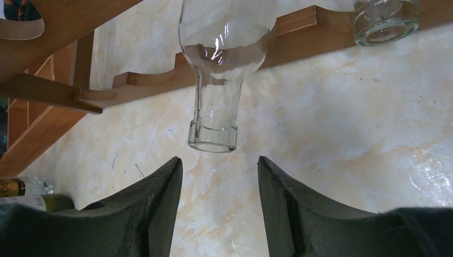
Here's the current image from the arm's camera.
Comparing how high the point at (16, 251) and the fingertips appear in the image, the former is lower.
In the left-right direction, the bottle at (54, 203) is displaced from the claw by 9.5 inches to the left.
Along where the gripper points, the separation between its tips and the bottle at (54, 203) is 2.0 inches.
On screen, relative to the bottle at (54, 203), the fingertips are higher.
